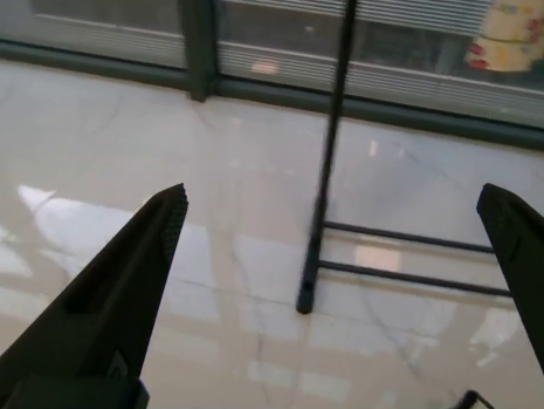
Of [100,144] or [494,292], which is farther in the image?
[100,144]

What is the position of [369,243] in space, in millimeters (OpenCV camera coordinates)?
(270, 108, 1040)

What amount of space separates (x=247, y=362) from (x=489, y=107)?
1.35 m

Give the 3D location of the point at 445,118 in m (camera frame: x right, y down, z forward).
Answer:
(0.682, -0.336, 1.451)

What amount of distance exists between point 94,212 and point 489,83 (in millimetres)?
1480

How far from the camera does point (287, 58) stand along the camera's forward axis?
62.73 inches

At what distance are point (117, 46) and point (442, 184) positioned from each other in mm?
1536

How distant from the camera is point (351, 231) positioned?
1065 mm

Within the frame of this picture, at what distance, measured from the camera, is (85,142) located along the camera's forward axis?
1.37m

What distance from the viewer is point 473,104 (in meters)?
1.48

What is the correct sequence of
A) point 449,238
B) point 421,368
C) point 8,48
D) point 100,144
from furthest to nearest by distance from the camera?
point 8,48 → point 100,144 → point 449,238 → point 421,368

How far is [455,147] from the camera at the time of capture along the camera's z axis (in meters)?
1.34

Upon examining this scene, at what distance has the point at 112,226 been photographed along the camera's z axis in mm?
1093

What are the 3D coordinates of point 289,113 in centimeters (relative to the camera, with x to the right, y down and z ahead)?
(7.1, -36.0, 150.3)

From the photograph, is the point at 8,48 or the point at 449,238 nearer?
the point at 449,238

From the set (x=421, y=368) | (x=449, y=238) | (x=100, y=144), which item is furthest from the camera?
(x=100, y=144)

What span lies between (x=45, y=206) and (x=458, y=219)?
1.22 metres

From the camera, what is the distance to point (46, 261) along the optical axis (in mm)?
1011

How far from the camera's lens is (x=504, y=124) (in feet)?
4.72

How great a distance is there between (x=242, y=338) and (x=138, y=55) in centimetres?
145.7

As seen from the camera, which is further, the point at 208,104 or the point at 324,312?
the point at 208,104

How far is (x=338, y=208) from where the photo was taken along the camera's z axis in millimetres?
1133

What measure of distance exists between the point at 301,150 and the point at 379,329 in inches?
26.91
